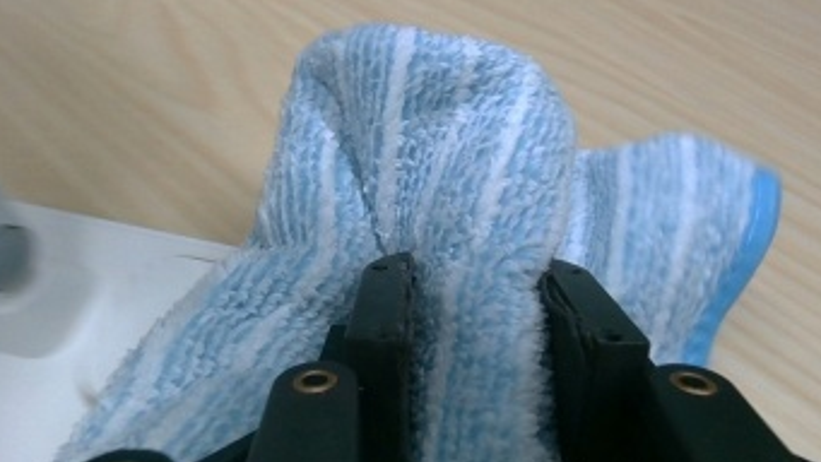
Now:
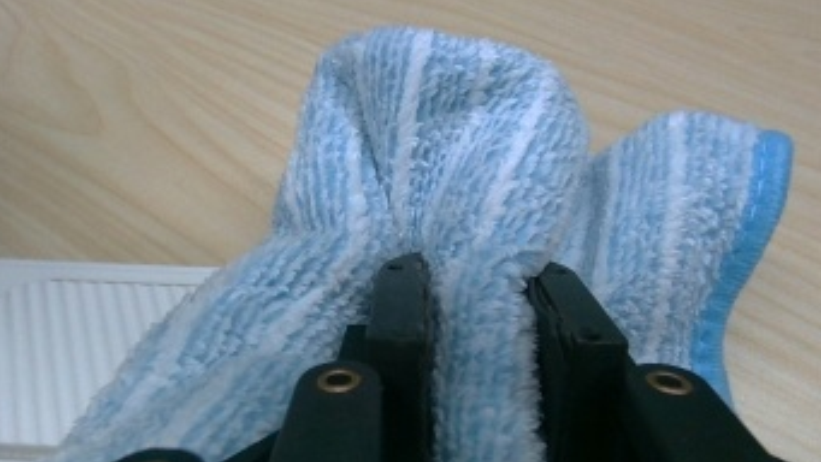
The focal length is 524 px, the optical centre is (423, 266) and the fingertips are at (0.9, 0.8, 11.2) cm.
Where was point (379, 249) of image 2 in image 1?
[531, 259]
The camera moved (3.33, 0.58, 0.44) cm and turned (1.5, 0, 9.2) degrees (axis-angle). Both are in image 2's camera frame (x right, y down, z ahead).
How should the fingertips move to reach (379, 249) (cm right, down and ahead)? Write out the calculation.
Same point in image 1: (531, 259)
Lens distortion: small
Without the rotation = (531, 259) rotated by (-1.5, 0, -9.2) degrees = (530, 255)
Disparity in x = 530 - 379 = 151 px
Pixels from centre = 530 - 423 = 107 px
Depth = (focal length × move right - pixels from centre × move ahead) / disparity = (524 × 3.33 - 107 × 0.44) / 151 = (1744.92 - 47.08) / 151 = 1697.84 / 151 = 11.2 cm
Right of the camera = (x - centre x) × depth / focal length = (379 - 423) × 11.2 / 524 = -0.9 cm
Down from the camera = (y - centre y) × depth / focal length = (249 - 266) × 11.2 / 524 = -0.4 cm
Offset = (right, down, depth) - fingertips = (-0.9, -0.4, 11.2) - (0.9, 0.8, 11.2) = (-1.8, -1.2, 0.0) cm
Between the fingers? maybe
